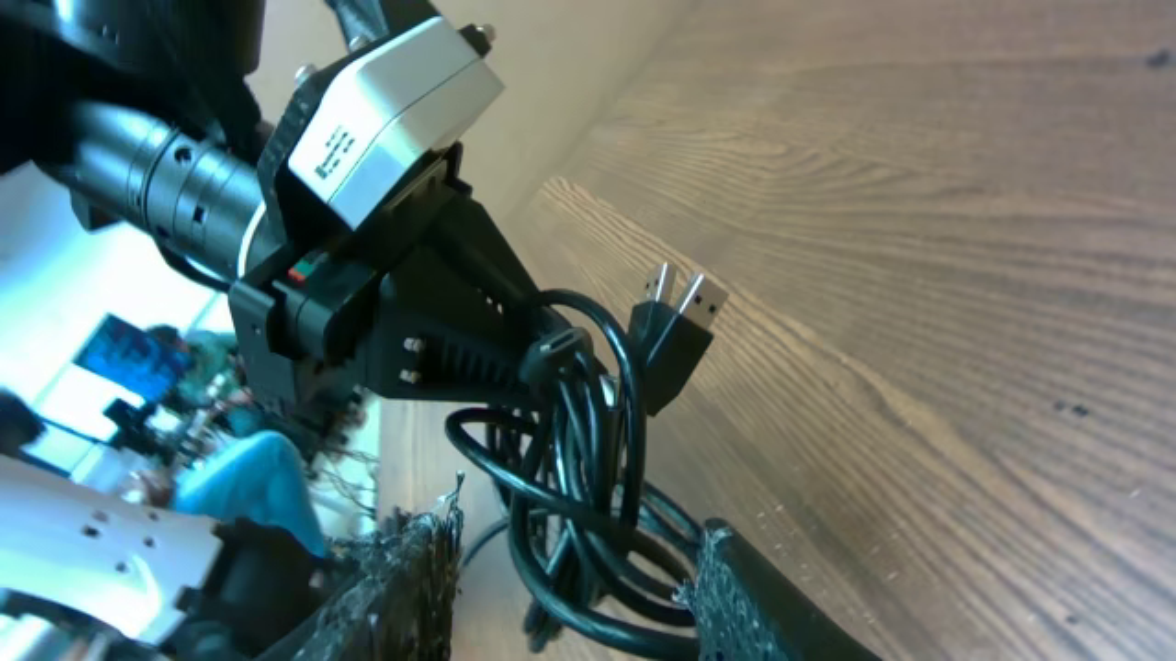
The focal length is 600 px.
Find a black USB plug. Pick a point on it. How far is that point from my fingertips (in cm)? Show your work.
Where the fingertips would meet: at (582, 546), depth: about 9.5 cm
Black USB plug: at (671, 336), depth: about 16.4 cm
Forward = object depth - fingertip depth = 16.4 - 9.5 = 6.9 cm
Right of the fingertips: about 2.4 cm
Down from the fingertips: about -3.2 cm
Distance = sqrt(forward^2 + right^2 + down^2) = sqrt(6.9^2 + 2.4^2 + (-3.2)^2) = 8.0 cm
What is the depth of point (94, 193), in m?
0.192
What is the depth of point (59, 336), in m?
2.786
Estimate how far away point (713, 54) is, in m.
0.719
